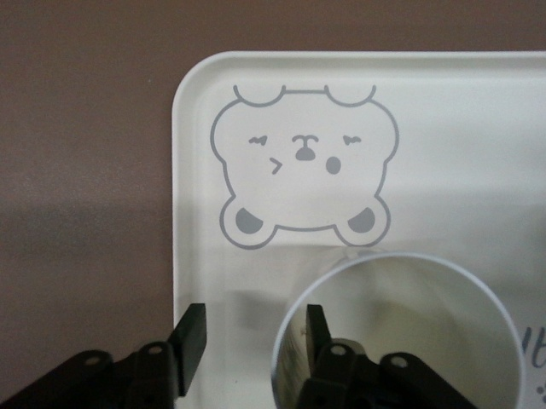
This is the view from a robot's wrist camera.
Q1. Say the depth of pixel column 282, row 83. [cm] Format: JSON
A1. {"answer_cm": 18.3}

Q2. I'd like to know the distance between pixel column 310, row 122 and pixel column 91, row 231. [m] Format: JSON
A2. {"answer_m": 0.137}

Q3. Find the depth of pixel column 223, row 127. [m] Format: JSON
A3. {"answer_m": 0.183}

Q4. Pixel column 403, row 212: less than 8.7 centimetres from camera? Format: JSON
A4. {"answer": false}

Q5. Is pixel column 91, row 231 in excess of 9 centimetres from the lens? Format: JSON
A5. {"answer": true}

